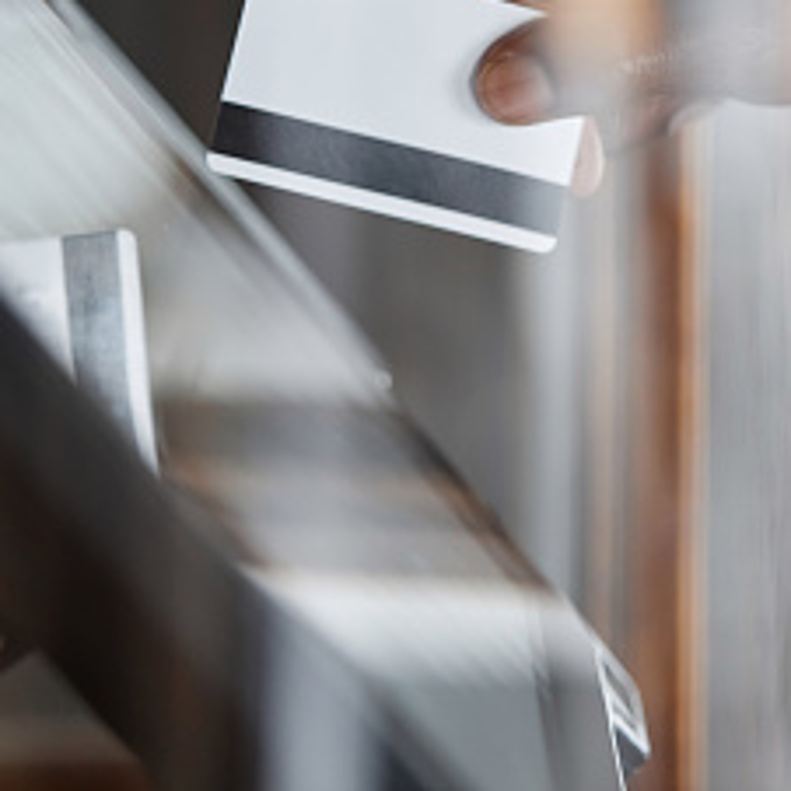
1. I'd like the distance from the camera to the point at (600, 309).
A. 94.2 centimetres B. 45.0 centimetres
B. 45.0 centimetres
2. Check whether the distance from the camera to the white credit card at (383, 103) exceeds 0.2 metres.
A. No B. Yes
B. Yes
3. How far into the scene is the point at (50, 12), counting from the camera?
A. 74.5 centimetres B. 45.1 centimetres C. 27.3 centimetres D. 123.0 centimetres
B. 45.1 centimetres
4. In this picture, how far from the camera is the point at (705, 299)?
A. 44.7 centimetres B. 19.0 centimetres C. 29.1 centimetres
A. 44.7 centimetres
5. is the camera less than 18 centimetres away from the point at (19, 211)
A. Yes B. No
B. No
